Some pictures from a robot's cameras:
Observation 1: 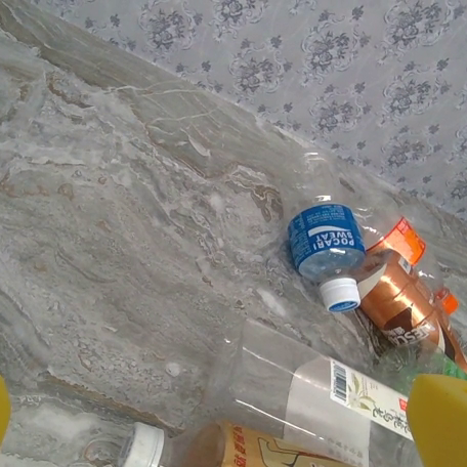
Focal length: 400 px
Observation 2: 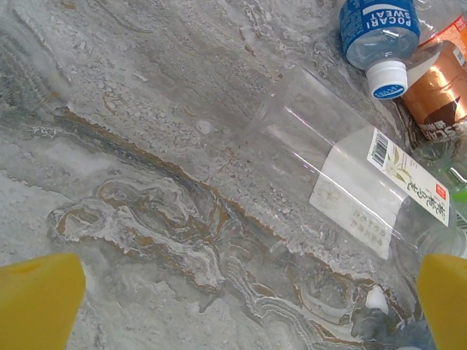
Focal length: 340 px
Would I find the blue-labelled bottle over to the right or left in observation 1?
right
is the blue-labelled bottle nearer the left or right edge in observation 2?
right
